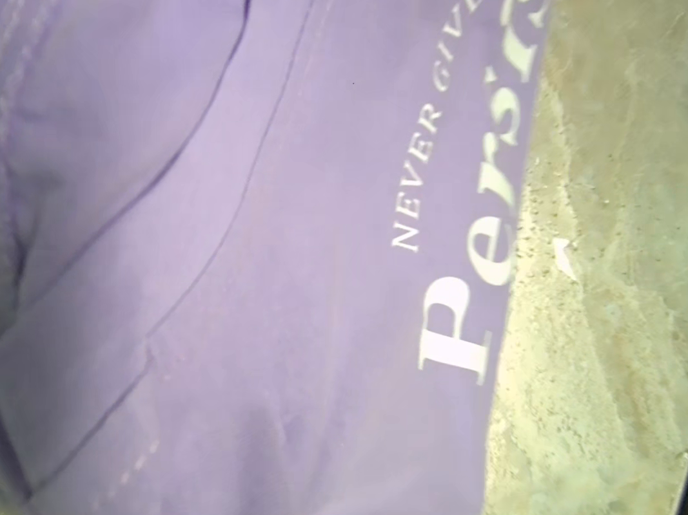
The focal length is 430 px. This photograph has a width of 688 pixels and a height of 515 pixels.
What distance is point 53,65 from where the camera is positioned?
0.067 meters

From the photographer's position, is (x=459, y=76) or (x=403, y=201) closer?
(x=403, y=201)

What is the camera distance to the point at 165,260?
73mm

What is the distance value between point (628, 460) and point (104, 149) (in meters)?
0.275

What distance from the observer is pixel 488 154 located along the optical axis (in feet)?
0.625

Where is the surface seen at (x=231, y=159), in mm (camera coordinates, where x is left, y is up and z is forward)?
(23, 18, 85)

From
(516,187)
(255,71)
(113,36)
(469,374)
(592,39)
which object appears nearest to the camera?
(113,36)

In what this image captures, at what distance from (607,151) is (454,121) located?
4.87 inches

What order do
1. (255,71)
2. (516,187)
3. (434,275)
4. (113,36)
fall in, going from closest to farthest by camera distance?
1. (113,36)
2. (255,71)
3. (434,275)
4. (516,187)

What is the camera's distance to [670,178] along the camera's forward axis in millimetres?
265

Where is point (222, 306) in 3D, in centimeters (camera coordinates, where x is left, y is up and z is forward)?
(2.3, -0.9, 8.0)

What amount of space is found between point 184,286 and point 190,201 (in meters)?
0.015

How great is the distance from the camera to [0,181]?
63 millimetres

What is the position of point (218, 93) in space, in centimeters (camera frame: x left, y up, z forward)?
(2.6, 3.1, 8.7)

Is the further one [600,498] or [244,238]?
[600,498]

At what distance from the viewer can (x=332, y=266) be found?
102 millimetres

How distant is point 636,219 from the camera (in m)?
0.259

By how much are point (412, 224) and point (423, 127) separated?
0.031 meters

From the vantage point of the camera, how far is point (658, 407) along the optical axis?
0.253m

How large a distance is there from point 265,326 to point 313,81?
6.1 centimetres

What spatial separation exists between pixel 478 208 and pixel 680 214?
140 mm

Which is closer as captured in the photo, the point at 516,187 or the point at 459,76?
the point at 459,76

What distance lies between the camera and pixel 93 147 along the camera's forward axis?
0.226 ft
